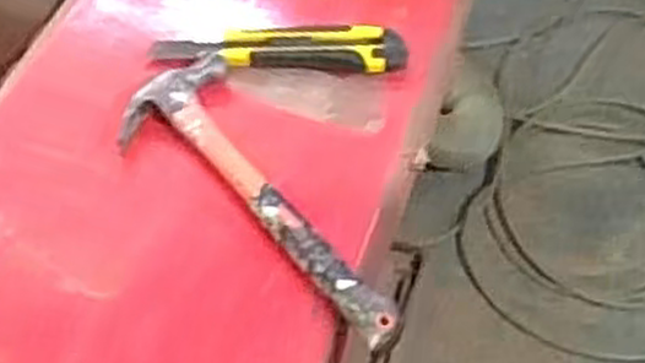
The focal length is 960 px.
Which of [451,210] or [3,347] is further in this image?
[451,210]

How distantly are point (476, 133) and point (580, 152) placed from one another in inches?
8.38

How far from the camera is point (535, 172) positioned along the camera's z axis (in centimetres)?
182.3

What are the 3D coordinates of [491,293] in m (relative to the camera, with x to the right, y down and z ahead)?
(0.293, 0.195, 1.668)

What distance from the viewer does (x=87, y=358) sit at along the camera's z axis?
0.61m

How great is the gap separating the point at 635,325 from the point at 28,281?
1275mm

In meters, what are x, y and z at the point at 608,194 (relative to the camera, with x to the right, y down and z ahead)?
(0.542, 0.025, 1.800)

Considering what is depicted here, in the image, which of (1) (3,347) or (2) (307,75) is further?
(2) (307,75)

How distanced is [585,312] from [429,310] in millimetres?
281

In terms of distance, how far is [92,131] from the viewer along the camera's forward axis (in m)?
0.72

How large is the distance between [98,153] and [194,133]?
7.5cm

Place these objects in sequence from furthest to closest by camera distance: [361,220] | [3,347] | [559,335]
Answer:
[559,335], [361,220], [3,347]

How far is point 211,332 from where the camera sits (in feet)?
2.05

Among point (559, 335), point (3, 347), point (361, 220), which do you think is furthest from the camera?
point (559, 335)

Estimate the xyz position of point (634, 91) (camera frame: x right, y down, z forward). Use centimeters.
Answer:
(63.7, -18.3, 193.0)

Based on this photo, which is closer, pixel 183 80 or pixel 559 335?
pixel 183 80

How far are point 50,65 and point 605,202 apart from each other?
1.29 metres

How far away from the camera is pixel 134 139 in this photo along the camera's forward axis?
0.69 metres

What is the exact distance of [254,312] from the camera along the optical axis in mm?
631

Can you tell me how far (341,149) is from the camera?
71.2 cm

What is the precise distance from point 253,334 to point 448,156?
1212 mm

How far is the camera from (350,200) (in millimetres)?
689

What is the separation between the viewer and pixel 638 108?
191.6 centimetres
